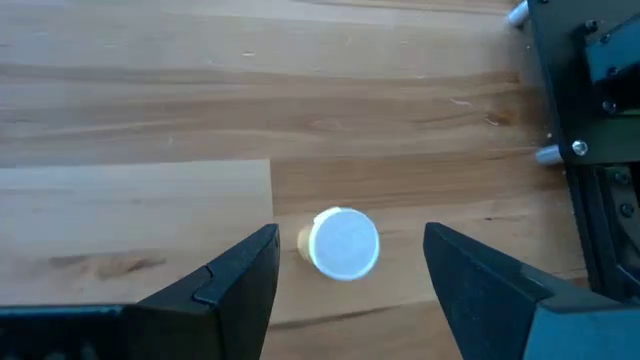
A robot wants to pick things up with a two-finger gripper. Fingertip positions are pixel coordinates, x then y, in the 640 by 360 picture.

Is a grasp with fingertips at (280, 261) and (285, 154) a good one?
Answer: No

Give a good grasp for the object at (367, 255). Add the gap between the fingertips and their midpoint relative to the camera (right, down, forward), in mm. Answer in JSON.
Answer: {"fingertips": [[322, 299], [329, 191]], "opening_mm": 49, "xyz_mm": [0, 30, 151]}

